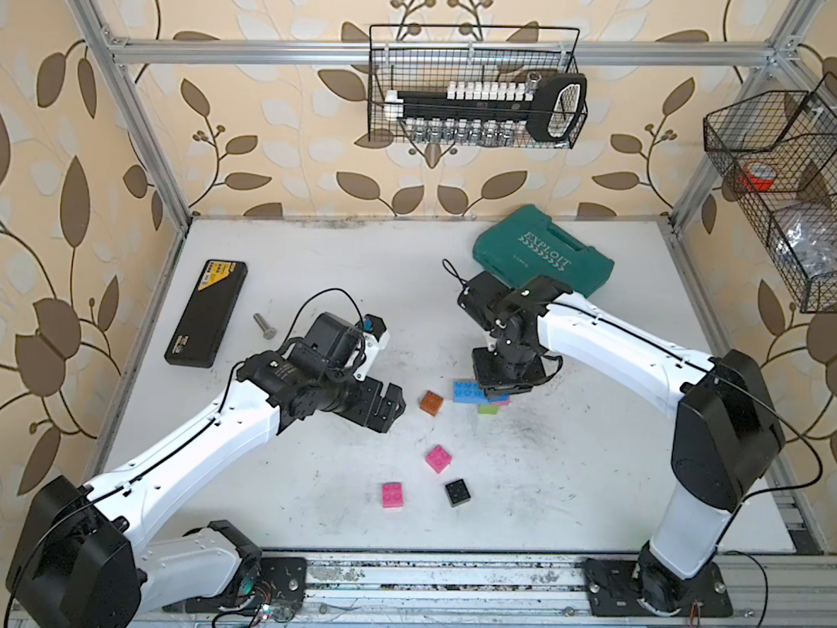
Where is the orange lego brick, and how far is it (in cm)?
(430, 402), 93.0 cm
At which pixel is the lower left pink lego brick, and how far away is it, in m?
(394, 493), 0.825 m
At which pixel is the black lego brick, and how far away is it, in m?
(457, 491), 0.828 m
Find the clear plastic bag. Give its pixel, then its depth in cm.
(811, 245), 71.1 cm
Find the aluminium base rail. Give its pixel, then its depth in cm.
(340, 583), 76.5 cm
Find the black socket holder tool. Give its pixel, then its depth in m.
(552, 107), 0.849 m
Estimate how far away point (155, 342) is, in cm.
102.6
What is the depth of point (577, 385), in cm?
96.3
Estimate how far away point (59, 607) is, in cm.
41.7
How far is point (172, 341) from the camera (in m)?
1.00
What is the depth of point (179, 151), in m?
1.13
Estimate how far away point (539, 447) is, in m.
0.89
